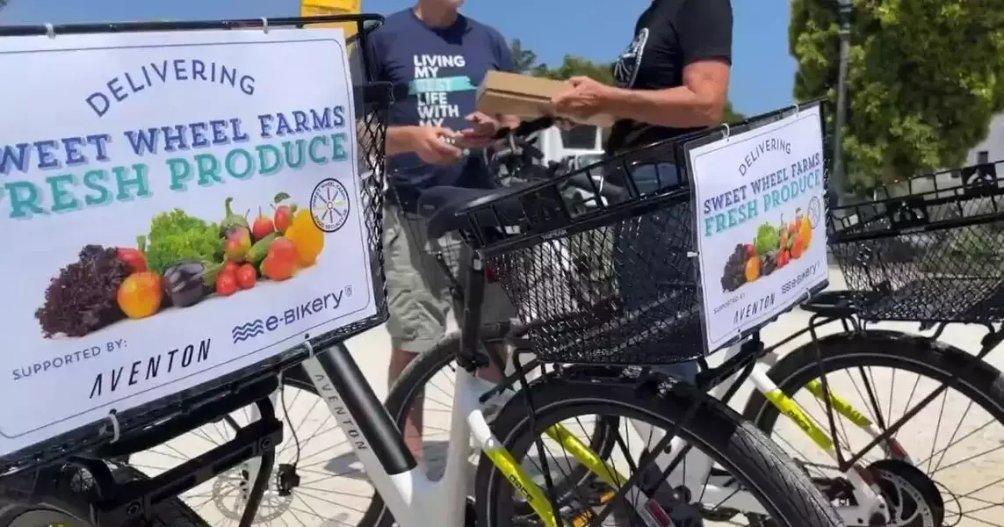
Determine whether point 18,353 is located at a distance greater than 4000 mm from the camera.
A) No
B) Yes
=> A
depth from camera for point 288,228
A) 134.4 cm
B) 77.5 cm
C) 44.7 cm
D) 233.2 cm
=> D
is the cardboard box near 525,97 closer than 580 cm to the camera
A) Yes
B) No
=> A
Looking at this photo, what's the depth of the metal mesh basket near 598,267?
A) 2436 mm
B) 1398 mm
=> A
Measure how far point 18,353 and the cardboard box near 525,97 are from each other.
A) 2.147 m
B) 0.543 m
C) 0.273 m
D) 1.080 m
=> D
